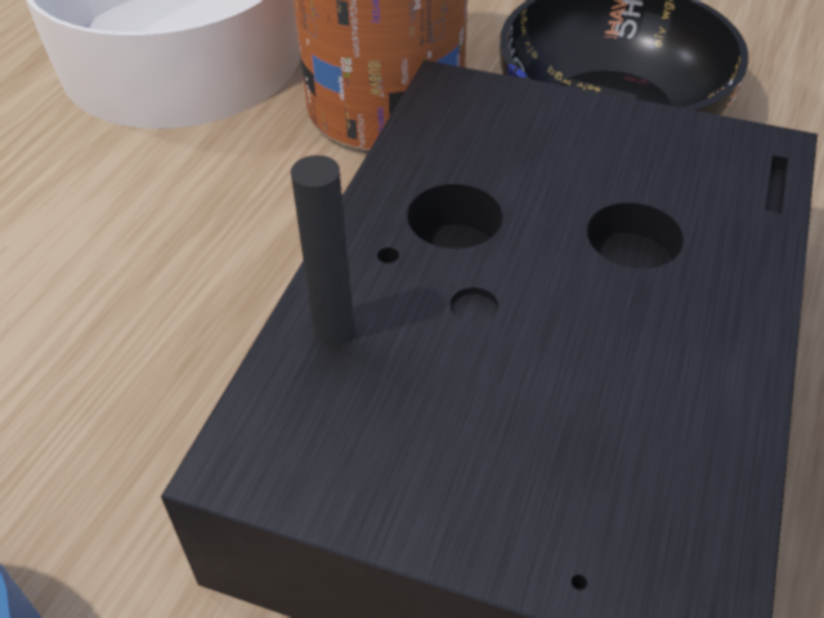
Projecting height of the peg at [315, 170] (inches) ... 2.4
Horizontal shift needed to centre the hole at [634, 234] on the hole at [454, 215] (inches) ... 2.3
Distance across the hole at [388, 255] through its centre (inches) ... 0.3
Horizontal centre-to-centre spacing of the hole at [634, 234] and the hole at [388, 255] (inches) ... 3.2
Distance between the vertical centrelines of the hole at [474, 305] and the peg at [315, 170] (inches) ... 1.7
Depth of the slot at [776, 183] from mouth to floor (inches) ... 0.2
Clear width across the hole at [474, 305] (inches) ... 0.6
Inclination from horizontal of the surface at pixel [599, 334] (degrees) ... 0
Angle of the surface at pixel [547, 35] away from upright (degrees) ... 34
